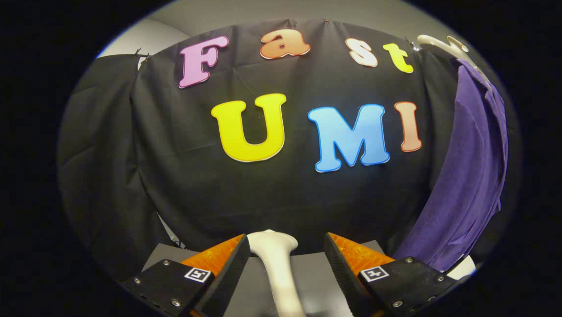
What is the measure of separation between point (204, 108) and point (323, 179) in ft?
1.982

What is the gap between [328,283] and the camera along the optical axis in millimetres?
180

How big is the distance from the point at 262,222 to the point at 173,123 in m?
0.646

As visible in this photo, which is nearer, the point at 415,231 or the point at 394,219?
the point at 415,231

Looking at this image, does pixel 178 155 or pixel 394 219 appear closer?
pixel 178 155

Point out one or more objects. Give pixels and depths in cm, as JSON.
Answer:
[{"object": "grey table", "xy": [321, 280], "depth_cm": 19.2}, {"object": "white steamer", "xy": [277, 265], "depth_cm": 19.8}]

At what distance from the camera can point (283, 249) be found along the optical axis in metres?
0.243

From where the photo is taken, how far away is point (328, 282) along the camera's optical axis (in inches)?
7.26

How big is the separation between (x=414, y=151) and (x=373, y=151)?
0.288 metres

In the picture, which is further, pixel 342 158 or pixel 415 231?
pixel 342 158

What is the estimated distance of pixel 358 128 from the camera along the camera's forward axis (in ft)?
2.023

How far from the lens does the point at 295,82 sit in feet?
1.936

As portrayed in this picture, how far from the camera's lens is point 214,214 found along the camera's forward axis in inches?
25.18

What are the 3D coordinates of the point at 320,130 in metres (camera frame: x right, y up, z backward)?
(0.157, 0.129, -0.620)

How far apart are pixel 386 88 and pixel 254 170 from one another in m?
0.762

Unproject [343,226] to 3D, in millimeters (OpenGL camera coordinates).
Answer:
(312, -388, -690)

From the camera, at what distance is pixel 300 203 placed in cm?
66.1

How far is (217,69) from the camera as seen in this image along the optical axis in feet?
1.832
